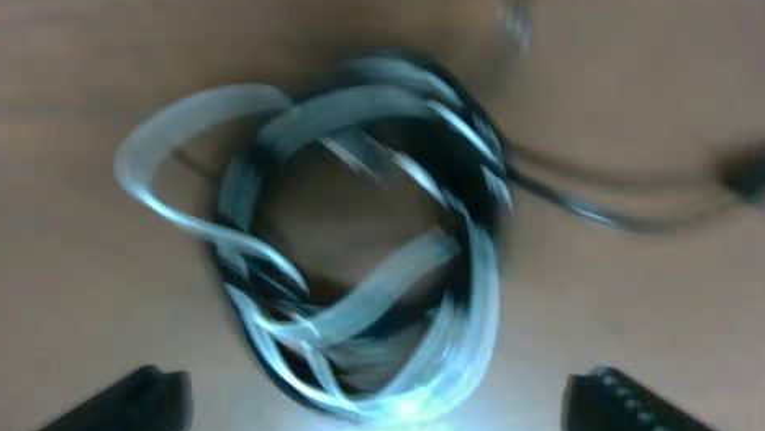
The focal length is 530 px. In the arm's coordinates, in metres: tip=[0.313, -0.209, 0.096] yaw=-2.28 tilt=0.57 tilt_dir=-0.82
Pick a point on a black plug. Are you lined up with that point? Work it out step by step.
Black plug: pixel (762, 171)
Going straight down, the gripper lands at: (355, 331)
Offset right in the image ≈ 0.162 m
Offset up in the image ≈ 0.063 m
Image right, in the arm's axes = (cos(yaw), sin(yaw)) = (cos(-2.28), sin(-2.28)) = (-0.651, -0.759)
Image up, in the arm's axes = (-sin(yaw), cos(yaw)) = (0.759, -0.651)
Move = offset right * image right + offset up * image up = 0.162 * (-0.651, -0.759) + 0.063 * (0.759, -0.651) = (-0.058, -0.164) m
Target = tip + move = (0.313, -0.209) + (-0.058, -0.164) = (0.255, -0.373) m
Distance to move = sqrt((-0.058)^2 + (-0.164)^2) = 0.174 m
Lined up (within 0.02 m)? 0.174 >= 0.02, so no
